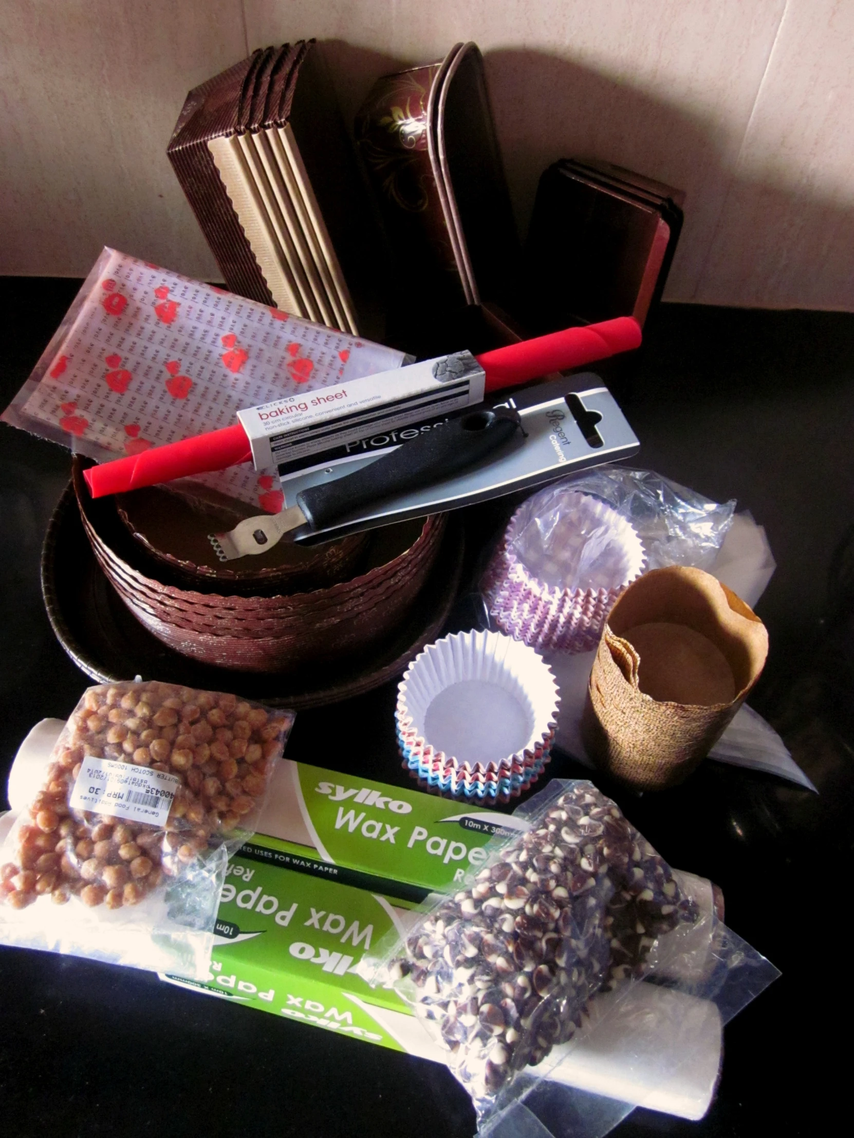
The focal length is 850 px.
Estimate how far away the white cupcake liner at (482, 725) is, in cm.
58.8
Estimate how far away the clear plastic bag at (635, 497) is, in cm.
66.1
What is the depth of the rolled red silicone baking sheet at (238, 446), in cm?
56.2
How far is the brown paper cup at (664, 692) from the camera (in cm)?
55.0
